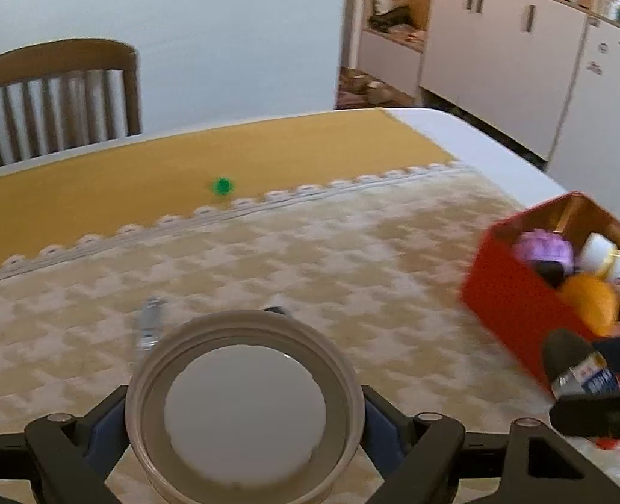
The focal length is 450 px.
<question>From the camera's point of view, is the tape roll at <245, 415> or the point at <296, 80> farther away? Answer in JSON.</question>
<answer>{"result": "point at <296, 80>"}</answer>
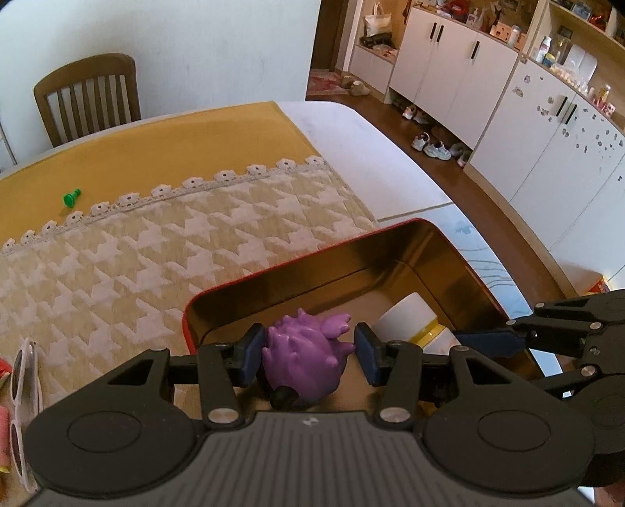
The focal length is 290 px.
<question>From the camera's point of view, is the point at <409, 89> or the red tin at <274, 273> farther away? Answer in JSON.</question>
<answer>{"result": "point at <409, 89>"}</answer>
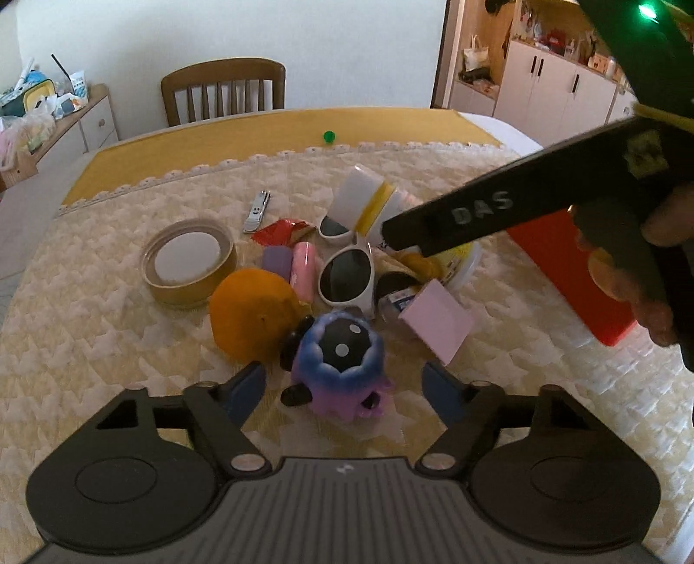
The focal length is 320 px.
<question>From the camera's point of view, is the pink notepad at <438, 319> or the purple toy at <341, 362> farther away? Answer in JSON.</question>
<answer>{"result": "pink notepad"}</answer>
